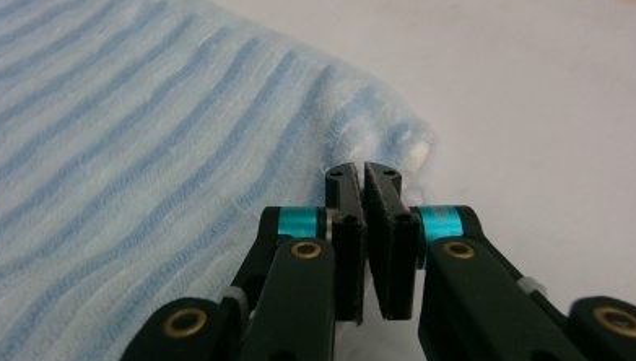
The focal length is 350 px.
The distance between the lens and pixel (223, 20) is 6.4 in.
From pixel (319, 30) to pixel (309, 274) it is 5.1 in.
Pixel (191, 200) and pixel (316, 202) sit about 1.4 in from each other.
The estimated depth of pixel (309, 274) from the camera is 2.4 in.
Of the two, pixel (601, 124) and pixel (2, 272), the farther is pixel (601, 124).
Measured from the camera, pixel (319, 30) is 6.3 in away.
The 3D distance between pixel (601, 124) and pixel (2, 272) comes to 8.3 in.
